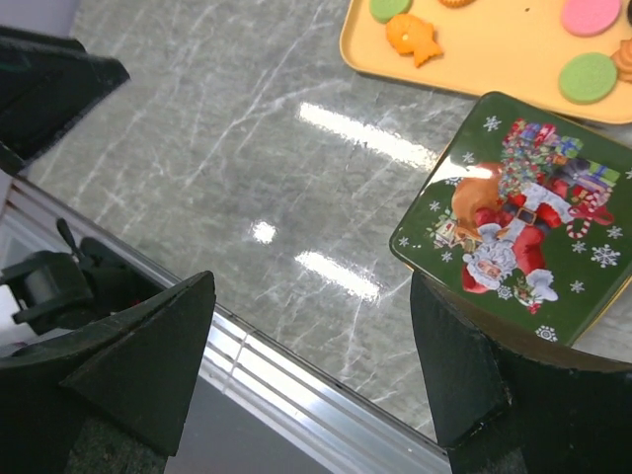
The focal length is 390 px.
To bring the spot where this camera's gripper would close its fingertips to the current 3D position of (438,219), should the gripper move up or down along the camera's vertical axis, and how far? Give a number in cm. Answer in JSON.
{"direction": "up", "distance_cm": 3.2}

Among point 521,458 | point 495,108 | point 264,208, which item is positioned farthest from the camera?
point 264,208

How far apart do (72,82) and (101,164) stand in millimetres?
412

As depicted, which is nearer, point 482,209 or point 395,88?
point 482,209

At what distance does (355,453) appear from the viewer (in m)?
0.44

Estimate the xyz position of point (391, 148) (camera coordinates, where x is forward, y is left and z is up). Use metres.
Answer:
(0.420, -0.074, 0.093)

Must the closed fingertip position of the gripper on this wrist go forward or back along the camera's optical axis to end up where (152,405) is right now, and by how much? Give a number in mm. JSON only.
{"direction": "back", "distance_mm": 50}

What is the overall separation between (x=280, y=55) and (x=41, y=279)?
1.221ft

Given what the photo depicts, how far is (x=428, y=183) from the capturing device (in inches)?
13.83

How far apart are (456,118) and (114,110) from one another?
0.48 m

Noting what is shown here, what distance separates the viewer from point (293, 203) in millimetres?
463

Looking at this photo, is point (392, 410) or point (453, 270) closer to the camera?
point (453, 270)

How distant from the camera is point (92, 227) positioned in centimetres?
58.2

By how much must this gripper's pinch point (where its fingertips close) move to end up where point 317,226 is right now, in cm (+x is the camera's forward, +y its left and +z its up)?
(30.3, 0.2, 2.8)

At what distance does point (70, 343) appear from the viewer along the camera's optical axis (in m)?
0.08

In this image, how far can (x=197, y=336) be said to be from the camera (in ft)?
0.43

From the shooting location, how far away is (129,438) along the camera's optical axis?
8.8cm

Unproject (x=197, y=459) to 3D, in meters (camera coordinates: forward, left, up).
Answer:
(0.513, 0.169, -0.300)

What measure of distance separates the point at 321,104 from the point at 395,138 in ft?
0.32

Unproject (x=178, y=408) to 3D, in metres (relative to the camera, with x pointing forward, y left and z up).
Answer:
(0.115, 0.043, -0.052)

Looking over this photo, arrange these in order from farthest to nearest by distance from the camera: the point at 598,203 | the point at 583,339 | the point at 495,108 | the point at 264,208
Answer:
the point at 264,208 → the point at 583,339 → the point at 495,108 → the point at 598,203

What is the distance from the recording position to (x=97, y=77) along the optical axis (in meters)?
0.22

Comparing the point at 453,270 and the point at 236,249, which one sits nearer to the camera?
the point at 453,270

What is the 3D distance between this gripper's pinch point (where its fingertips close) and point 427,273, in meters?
0.22

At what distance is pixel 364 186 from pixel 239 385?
29.5 cm

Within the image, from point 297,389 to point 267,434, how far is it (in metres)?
0.07

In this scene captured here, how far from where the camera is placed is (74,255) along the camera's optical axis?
1.857 feet
